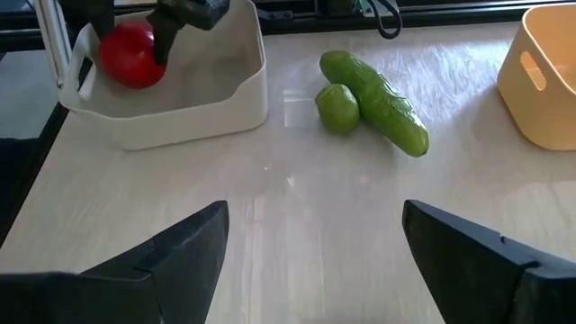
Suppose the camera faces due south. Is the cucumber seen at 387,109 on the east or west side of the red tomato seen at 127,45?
west
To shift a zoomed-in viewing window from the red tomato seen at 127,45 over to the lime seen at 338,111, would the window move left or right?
right
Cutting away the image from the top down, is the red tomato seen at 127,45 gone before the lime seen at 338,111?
yes
